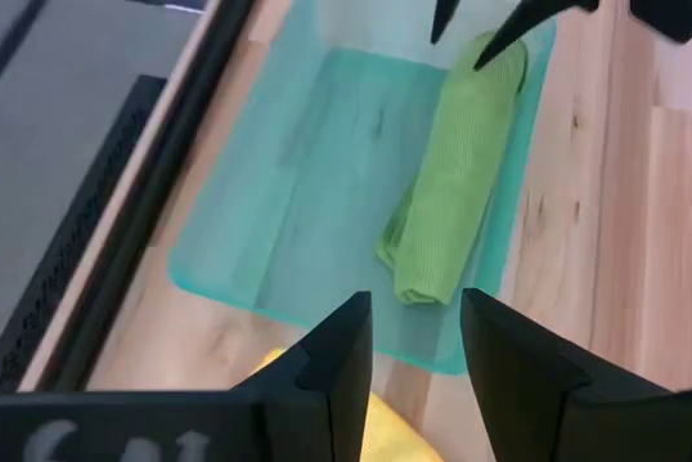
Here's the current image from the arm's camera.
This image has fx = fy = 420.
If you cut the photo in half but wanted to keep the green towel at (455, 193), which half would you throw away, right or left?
left

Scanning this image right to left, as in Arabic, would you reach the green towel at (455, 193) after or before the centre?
before

